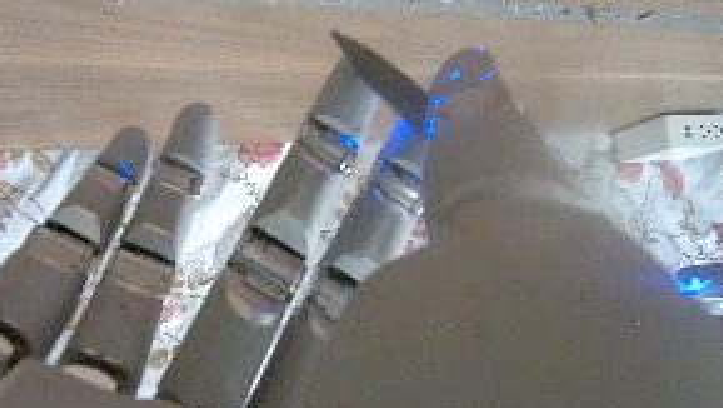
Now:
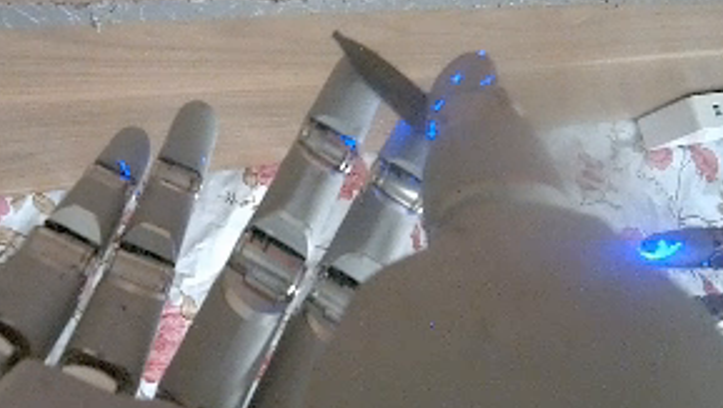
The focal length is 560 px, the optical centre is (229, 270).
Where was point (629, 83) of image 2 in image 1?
[609, 98]
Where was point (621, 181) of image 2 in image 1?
[594, 190]
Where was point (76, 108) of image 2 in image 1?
[86, 74]
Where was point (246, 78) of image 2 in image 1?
[251, 60]
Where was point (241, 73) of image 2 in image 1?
[247, 55]
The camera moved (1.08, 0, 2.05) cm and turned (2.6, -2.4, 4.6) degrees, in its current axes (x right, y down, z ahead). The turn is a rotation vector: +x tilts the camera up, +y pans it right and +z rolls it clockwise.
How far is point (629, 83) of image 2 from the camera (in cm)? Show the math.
Same point in image 1: (609, 98)
Lens distortion: small, but non-square pixels can throw off triangulation
Depth: about 59.7 cm
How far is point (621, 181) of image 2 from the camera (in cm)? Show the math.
Same point in image 1: (594, 190)
Lens distortion: small
Without the rotation = (594, 190) rotated by (-2.6, 2.4, -4.6) degrees = (619, 183)
Disparity in x = 619 - 621 = -2 px, too small to triangulate
Depth: about 73.7 cm
